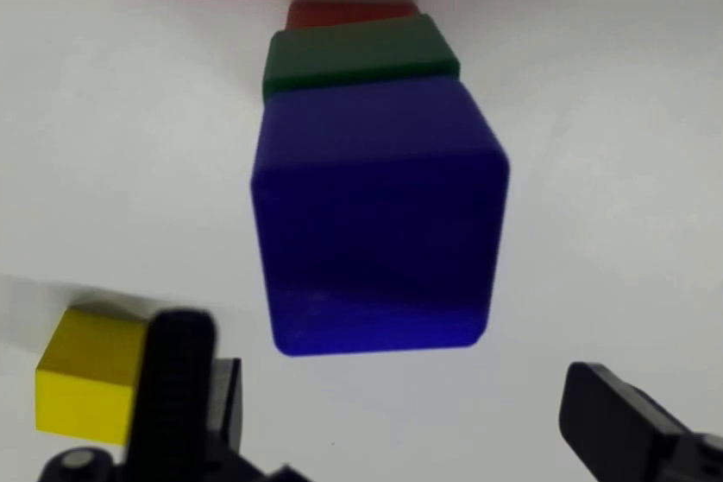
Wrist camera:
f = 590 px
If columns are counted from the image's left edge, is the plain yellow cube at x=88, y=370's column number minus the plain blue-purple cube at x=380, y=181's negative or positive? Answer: Negative.
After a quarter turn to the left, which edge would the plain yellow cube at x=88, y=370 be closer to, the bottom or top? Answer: Bottom.
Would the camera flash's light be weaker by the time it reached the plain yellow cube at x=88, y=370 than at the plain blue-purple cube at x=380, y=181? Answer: Yes.
